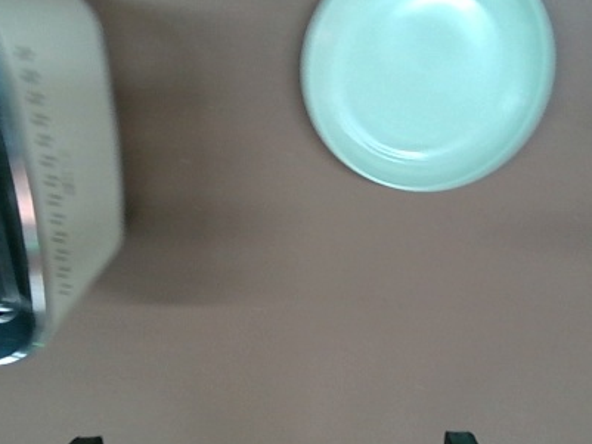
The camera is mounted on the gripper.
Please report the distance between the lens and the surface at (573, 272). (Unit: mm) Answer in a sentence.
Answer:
Seen from the camera, the surface at (573, 272) lies at a depth of 546 mm.
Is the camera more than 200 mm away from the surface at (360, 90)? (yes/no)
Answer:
Yes
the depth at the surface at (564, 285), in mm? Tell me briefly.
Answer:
The camera depth at the surface at (564, 285) is 551 mm.
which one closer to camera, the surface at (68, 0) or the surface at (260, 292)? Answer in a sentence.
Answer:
Of the surface at (68, 0) and the surface at (260, 292), nearest the camera position is the surface at (68, 0).
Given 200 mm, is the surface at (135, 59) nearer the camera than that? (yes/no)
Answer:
No
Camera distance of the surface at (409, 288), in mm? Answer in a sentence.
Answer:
Seen from the camera, the surface at (409, 288) lies at a depth of 557 mm.
